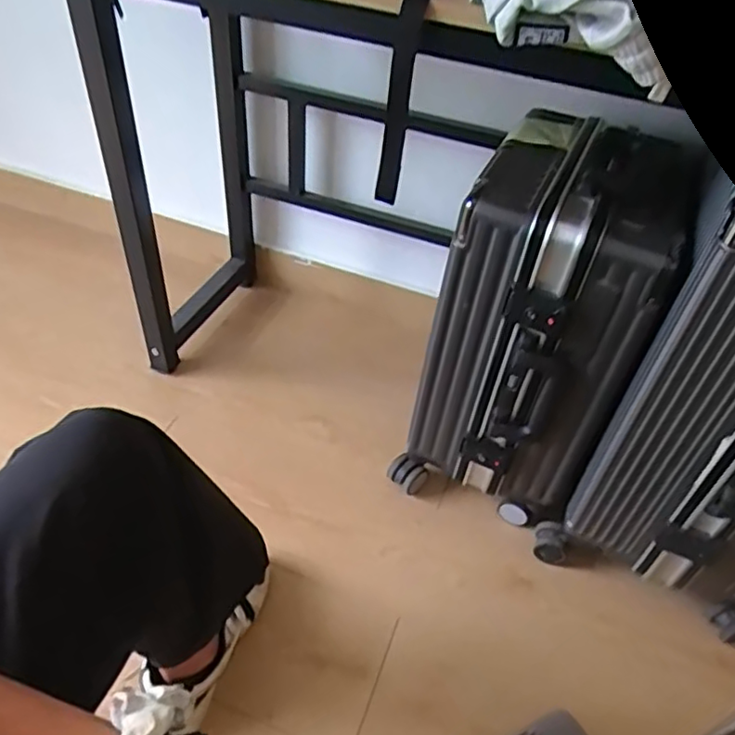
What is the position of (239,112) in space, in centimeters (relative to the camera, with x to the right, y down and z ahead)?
(-22.3, -44.6, 110.6)

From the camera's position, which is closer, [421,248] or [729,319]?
[729,319]

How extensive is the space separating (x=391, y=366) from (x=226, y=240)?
1.411 feet

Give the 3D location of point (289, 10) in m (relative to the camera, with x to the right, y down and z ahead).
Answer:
(-0.079, -0.361, 0.639)

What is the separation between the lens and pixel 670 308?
2.255 ft

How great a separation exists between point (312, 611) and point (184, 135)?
2.758ft

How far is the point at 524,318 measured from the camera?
0.744 meters

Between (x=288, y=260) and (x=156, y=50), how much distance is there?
45.6cm

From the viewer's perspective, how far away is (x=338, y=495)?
3.442 feet

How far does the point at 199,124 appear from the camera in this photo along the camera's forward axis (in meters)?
1.138

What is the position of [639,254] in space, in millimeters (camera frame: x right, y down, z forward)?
(287, -119, 665)

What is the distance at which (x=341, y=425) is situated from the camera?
1147 millimetres

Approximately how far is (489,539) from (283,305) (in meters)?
0.638

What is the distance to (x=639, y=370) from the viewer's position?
744 millimetres

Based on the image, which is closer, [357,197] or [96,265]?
[357,197]

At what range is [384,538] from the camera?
99.6cm

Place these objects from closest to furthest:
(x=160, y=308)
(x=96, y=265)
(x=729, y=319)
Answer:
(x=729, y=319)
(x=160, y=308)
(x=96, y=265)

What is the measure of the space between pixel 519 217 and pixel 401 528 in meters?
0.535

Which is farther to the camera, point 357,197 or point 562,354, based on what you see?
point 357,197

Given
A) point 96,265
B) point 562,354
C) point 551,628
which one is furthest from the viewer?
point 96,265

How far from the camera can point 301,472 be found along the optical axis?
42.41 inches

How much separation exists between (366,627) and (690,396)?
1.745 feet

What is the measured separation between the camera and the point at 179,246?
1234mm
